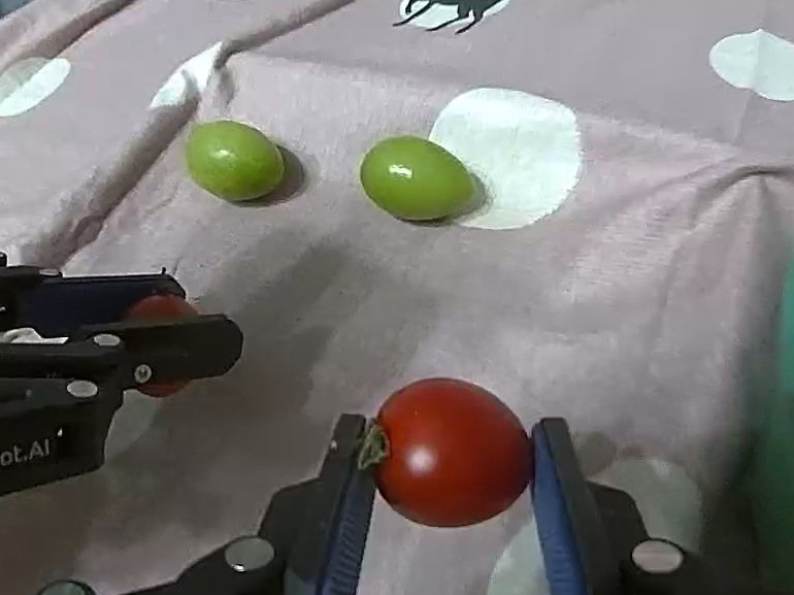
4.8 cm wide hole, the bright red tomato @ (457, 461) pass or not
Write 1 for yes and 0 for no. 1
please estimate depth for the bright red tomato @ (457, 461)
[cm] 10.9 cm.
